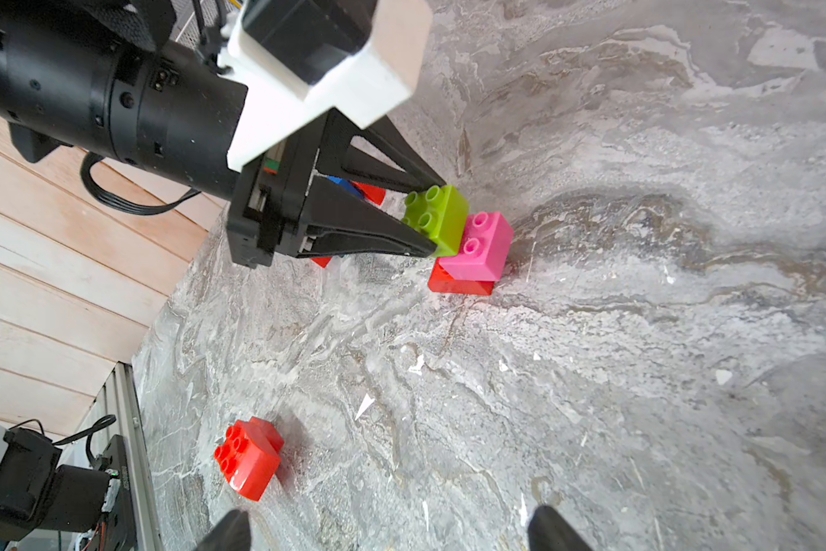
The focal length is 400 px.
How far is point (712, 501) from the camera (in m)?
0.15
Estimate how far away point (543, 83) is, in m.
0.30
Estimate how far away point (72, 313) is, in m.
0.66
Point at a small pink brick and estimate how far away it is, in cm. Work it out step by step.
Position in the image: (488, 234)
Edge pixels: (462, 279), (504, 219)
Size in the image = √((504 - 462)² + (279 - 219)²) = 73 px
Physical size ≈ 3.9 cm
Distance from the camera = focal length × physical size / size in the image = 400 × 3.9 / 73 = 21.4 cm
